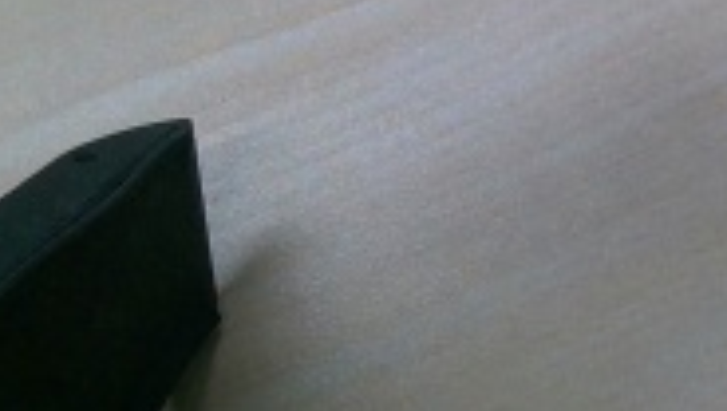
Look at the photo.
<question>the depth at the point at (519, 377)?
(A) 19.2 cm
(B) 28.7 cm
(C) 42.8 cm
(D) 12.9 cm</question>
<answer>D</answer>
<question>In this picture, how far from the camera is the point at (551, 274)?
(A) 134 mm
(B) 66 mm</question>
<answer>A</answer>
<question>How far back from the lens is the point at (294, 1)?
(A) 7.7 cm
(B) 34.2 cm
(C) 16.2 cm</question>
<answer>C</answer>
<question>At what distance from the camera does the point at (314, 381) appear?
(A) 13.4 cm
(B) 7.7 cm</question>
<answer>A</answer>
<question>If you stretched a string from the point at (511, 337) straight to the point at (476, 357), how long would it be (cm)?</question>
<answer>0.6 cm</answer>
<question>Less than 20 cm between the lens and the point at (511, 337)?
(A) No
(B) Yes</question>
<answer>B</answer>
